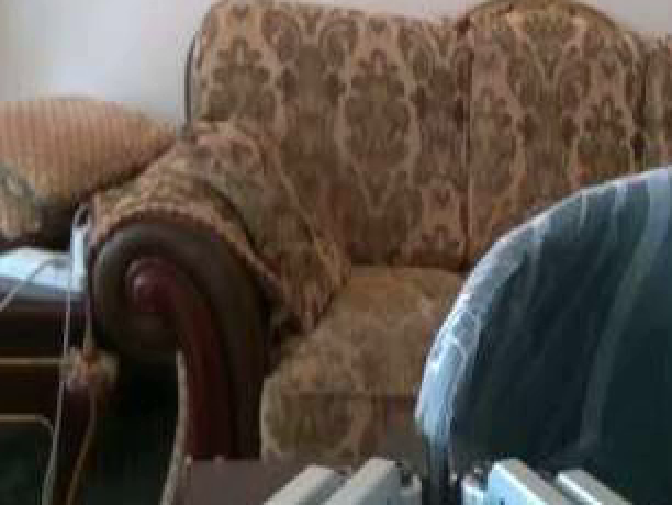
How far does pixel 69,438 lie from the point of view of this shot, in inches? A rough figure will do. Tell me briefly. Measured from the camera, pixel 69,438 is 56 inches away.
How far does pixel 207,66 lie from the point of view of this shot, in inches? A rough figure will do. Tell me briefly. Measured from the camera, pixel 207,66 is 73 inches away.
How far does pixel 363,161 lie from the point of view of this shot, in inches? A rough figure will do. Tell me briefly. Measured from the camera, pixel 363,161 is 75 inches away.
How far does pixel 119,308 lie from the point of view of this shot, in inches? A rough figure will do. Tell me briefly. Measured from the camera, pixel 119,308 is 53 inches away.
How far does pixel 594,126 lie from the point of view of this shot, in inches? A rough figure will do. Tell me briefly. Measured from the camera, pixel 594,126 is 78 inches away.
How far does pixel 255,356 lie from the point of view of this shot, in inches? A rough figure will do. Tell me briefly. Measured from the camera, pixel 255,356 is 55 inches away.
